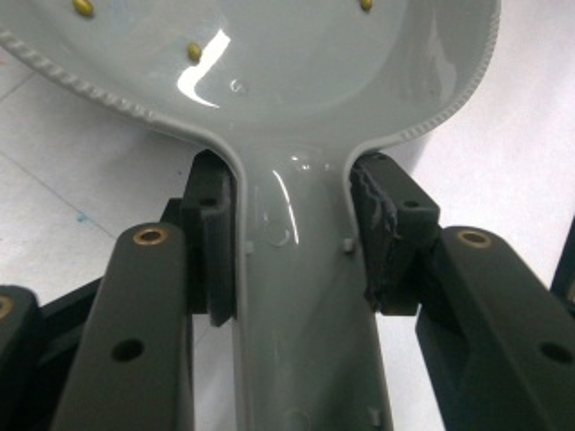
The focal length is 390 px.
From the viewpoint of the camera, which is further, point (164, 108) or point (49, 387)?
point (164, 108)

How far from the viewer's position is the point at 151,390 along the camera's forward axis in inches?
1.78

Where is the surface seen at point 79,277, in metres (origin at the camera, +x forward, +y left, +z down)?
(0.109, 0.060, 0.018)

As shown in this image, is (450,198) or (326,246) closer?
(326,246)

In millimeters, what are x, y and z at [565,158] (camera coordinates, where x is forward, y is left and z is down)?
(192, -131, -27)

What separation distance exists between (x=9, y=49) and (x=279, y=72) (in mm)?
76

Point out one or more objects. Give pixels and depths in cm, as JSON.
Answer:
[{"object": "stem", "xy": [193, 52], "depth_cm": 11.3}]

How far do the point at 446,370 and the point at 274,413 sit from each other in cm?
3.3

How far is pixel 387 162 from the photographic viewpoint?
98 millimetres

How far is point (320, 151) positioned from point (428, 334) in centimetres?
5.0

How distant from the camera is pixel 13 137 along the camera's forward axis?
0.112 meters

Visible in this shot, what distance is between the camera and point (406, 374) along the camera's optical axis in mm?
135

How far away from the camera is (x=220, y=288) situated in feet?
0.265

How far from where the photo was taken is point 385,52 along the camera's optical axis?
0.141 m

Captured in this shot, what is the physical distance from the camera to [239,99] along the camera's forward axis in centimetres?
11.9

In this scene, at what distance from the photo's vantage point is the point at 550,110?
198 millimetres

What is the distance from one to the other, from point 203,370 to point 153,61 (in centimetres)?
9.1
